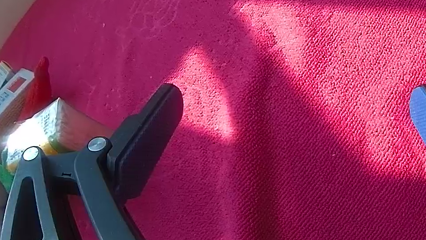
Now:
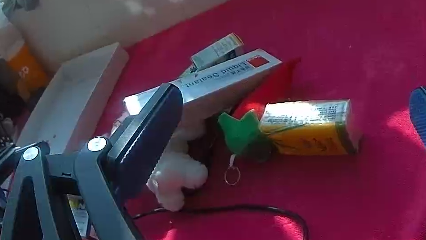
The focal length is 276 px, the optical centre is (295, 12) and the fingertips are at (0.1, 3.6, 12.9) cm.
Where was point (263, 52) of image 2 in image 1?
[23, 71]
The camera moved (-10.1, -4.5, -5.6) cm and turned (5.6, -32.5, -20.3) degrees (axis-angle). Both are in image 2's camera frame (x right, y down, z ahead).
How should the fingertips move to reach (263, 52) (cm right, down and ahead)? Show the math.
In image 1: (23, 71)
Lens distortion: too large to triangulate
Estimated depth ≈ 32.6 cm
Right of the camera ≈ -3.9 cm
Down from the camera ≈ 4.9 cm
Offset = (right, down, depth) − fingertips = (-3.9, 4.9, 32.6) − (0.1, 3.6, 12.9) = (-4.0, 1.3, 19.7) cm
Would the fingertips close on that exact spot? no
